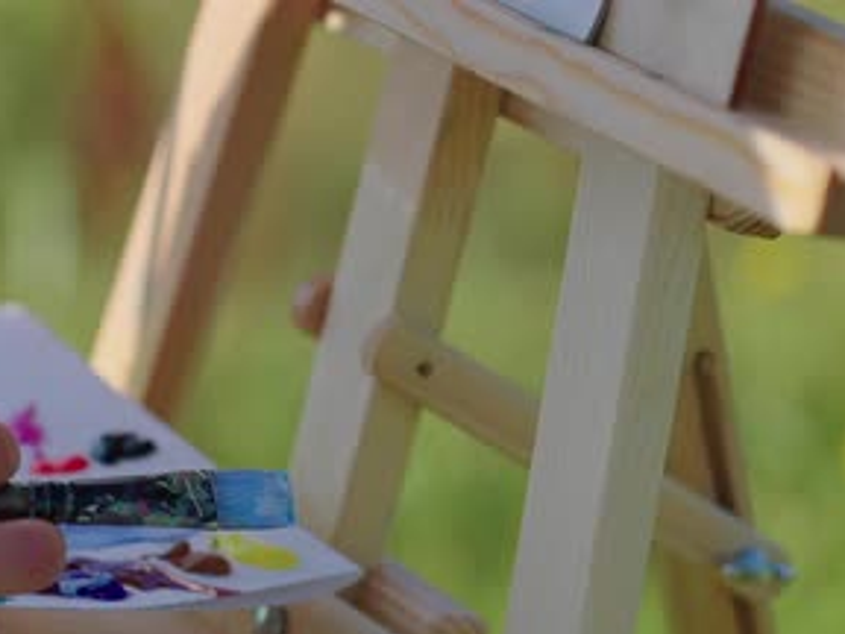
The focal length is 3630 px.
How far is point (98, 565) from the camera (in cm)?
97.3
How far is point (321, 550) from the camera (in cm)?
98.8
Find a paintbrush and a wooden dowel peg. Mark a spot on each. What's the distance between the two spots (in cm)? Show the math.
Paintbrush: pixel (22, 500), depth ≈ 93.8 cm
Wooden dowel peg: pixel (517, 438), depth ≈ 101.7 cm
Offset in the image plane ≈ 13.9 cm
Depth offset = 101.7 − 93.8 = 7.9 cm
Distance = √(offset in the image plane² + depth offset²) = √(13.9² + 7.9²) = 16.0 cm
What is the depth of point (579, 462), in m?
0.918
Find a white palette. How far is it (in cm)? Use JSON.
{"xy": [42, 430], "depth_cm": 107.1}
